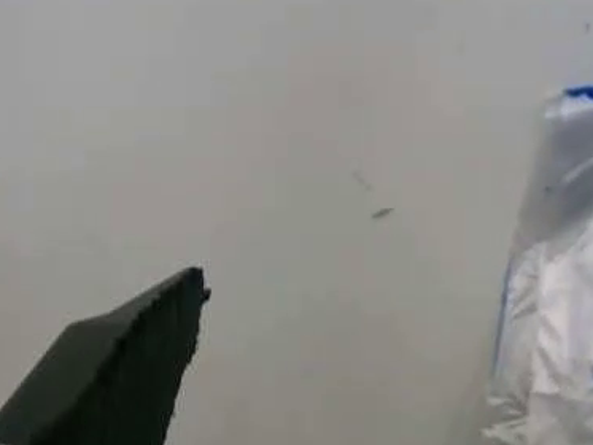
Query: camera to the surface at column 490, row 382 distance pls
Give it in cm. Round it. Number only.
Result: 32
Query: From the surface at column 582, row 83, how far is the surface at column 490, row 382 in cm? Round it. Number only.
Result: 15
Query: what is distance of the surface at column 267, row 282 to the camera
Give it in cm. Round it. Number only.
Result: 32
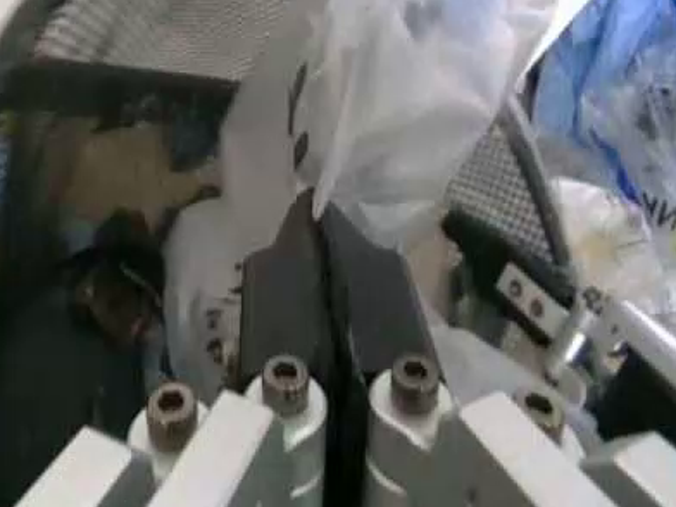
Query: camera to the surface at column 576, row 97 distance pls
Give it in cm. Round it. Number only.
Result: 100
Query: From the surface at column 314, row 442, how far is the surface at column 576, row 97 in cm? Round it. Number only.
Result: 102
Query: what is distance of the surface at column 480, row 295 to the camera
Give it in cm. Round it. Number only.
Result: 26
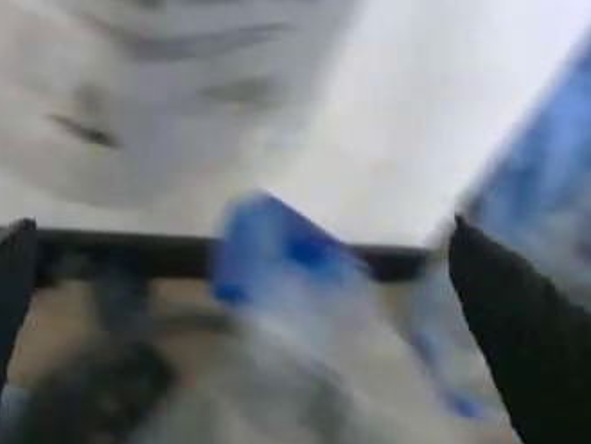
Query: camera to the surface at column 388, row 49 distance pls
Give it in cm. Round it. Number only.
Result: 59
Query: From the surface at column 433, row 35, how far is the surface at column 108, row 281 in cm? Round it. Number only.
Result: 37
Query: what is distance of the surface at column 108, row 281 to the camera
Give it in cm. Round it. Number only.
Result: 58
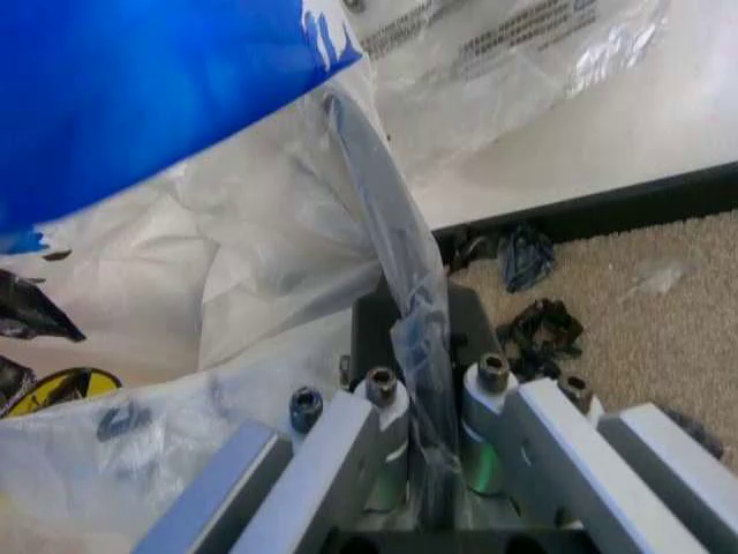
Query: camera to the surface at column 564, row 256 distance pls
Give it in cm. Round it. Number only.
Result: 47
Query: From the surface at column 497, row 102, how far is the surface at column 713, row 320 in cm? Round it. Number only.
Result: 29
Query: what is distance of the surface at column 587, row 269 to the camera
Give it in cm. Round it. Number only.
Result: 45
